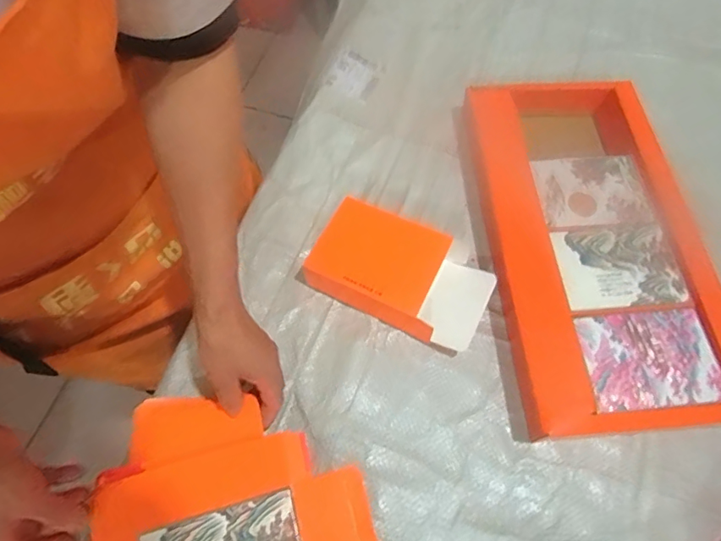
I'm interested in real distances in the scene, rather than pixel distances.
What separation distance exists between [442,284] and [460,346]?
75 mm

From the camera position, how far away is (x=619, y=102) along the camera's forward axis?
0.613 meters

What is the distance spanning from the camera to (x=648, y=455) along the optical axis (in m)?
0.477

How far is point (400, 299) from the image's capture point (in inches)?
19.46

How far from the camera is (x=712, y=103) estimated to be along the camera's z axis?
0.675 meters

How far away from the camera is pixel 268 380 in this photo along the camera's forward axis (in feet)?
1.429

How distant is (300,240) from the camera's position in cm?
58.6

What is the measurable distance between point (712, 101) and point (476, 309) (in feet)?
1.630

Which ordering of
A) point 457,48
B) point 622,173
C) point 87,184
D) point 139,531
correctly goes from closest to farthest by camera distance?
point 87,184
point 139,531
point 622,173
point 457,48

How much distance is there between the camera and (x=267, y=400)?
44.5 centimetres

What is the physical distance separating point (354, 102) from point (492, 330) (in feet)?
1.220

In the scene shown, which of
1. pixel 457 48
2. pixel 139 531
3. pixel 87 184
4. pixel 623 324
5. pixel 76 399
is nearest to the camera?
pixel 87 184

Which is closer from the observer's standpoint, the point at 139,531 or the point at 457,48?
the point at 139,531

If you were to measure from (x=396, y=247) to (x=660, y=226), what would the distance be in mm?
296

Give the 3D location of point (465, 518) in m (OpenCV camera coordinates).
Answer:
(0.095, 0.225, 0.454)

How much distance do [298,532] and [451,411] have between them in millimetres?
181

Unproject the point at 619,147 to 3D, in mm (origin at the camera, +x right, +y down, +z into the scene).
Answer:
(331, -157, 616)

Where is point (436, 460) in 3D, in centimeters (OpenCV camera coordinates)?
(7.3, 18.2, 47.8)

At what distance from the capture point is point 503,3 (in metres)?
0.762

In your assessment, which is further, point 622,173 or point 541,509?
point 622,173

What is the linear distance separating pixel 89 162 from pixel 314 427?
0.994 feet

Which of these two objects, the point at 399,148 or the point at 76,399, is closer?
the point at 399,148

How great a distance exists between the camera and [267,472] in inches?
17.27
